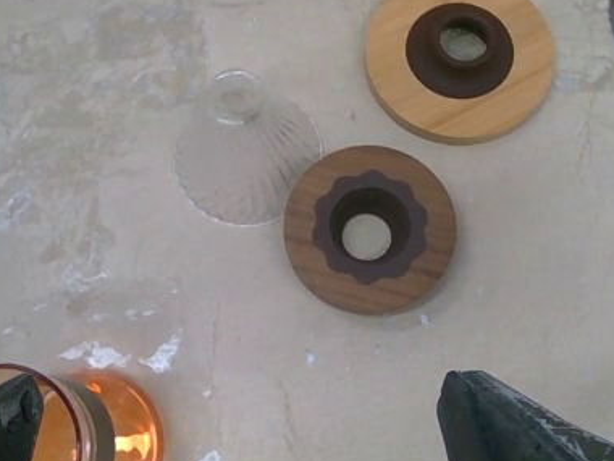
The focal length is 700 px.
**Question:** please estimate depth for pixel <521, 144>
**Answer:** 44.7 centimetres.

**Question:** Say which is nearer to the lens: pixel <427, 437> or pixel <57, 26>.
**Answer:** Pixel <427, 437>.

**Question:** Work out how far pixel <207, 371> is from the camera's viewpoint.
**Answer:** 40.5 centimetres.

